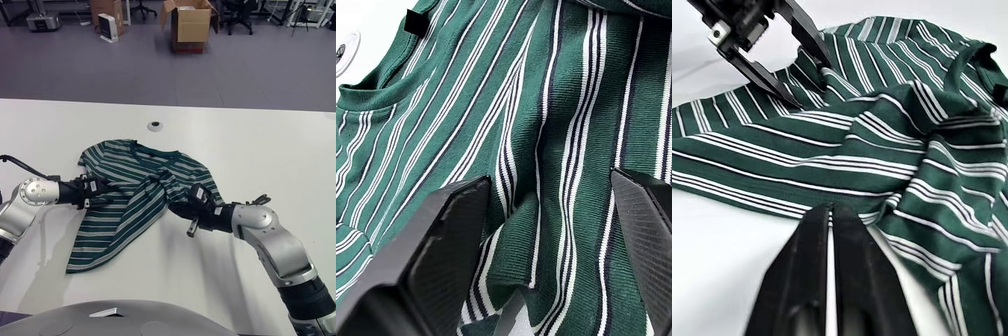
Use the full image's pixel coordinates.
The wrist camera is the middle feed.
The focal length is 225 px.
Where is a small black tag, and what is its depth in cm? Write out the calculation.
Position in the image: (419, 22)
Edge pixels: (413, 34), (419, 13)
Apparent size = sqrt((419 - 413)^2 + (34 - 13)^2) = 22 px
Real size: about 2.2 cm
Depth = focal length * real size / apparent size = 225 * 2.2 / 22 = 22.5 cm
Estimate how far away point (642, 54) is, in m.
0.100
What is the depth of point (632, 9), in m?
0.090
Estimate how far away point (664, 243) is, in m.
0.060
